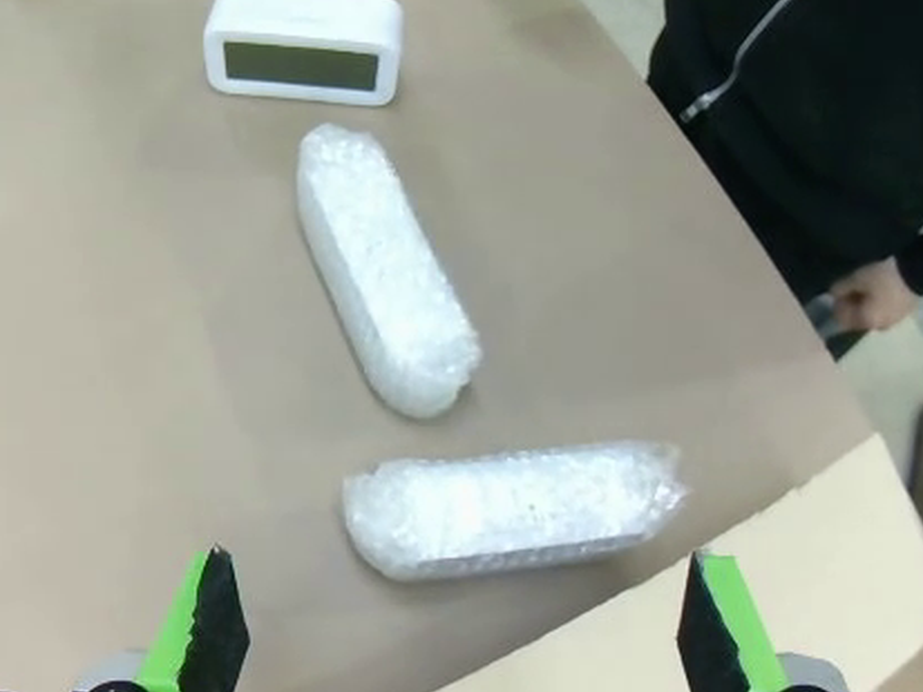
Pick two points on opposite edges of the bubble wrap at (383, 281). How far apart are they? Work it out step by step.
Physical size ≈ 17.9 cm
Opposite edges: (310, 134), (447, 408)
Apparent size = √((447 - 310)² + (408 - 134)²) = 306 px
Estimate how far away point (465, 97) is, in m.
0.59
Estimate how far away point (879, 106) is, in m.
0.50
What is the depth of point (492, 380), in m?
0.50
